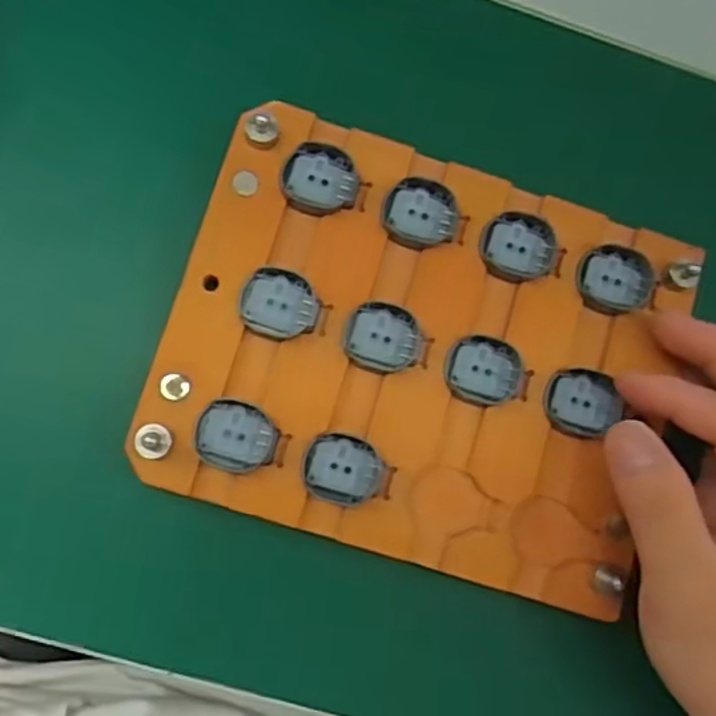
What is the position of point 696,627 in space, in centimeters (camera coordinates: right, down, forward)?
(10.5, 8.3, 23.1)

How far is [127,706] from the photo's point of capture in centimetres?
36.6

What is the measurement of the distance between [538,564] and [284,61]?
23.2 centimetres

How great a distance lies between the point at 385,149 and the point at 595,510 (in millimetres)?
160

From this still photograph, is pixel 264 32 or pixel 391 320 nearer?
pixel 391 320

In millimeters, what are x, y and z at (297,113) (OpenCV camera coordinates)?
(-23, -93, 285)

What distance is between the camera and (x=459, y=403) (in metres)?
0.28

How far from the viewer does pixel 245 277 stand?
27.7cm

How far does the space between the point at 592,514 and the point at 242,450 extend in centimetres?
13.4

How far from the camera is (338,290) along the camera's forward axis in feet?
0.92

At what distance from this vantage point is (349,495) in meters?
0.27

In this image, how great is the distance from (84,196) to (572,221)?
0.630 feet

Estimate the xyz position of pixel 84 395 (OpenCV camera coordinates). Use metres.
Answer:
(-0.103, 0.014, 0.283)

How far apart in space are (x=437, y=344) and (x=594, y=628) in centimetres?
12.2

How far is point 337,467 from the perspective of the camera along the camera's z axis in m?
0.27

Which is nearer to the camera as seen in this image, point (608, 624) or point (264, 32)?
point (608, 624)

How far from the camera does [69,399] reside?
0.28 metres

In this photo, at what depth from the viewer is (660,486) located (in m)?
0.24

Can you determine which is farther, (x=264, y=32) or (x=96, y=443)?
(x=264, y=32)

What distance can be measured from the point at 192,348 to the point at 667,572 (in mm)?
178

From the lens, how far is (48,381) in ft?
0.92
